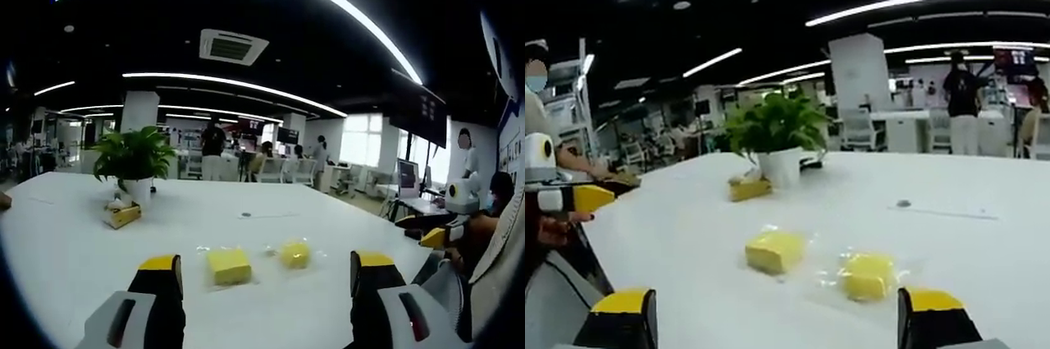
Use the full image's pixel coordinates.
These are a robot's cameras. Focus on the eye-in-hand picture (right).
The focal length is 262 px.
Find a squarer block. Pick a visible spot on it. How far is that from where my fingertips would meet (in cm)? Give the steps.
Where the fingertips would meet: at (798, 284), depth ≈ 12.8 cm
Squarer block: at (775, 250), depth ≈ 42.9 cm
Forward = object depth − fingertip depth = 42.9 − 12.8 = 30.1 cm
Right of the fingertips ≈ -1.3 cm
Down from the fingertips ≈ 6.8 cm
Distance = √(forward² + right² + down²) = √(30.1² + (-1.3)² + 6.8²) = 30.9 cm
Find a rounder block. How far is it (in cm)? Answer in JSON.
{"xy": [870, 276], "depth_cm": 32.7}
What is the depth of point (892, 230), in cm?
49.5
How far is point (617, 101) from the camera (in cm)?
528.9
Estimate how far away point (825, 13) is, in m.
3.72
